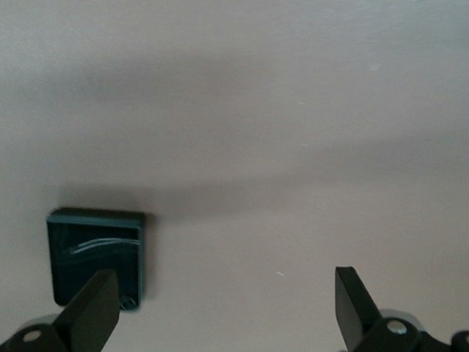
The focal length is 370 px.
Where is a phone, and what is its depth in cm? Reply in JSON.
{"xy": [96, 254], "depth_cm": 28.6}
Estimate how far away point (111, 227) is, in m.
0.280
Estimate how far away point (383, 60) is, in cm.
26.2
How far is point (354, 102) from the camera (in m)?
0.270
